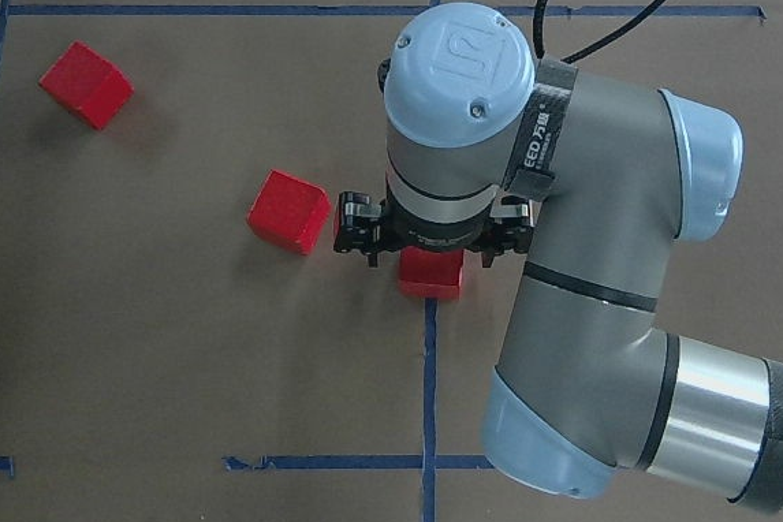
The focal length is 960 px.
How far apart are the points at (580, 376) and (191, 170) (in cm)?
46.8
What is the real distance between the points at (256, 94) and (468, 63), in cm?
42.3
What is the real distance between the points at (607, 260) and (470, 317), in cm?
31.8
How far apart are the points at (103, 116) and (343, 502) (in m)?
0.390
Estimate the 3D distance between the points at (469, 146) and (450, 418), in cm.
34.4
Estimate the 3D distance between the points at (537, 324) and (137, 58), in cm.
53.1
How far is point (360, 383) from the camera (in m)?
0.778
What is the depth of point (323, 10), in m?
0.896
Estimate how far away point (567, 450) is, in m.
0.490
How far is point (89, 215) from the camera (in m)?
0.826
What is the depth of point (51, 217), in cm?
82.3
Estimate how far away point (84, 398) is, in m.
0.770
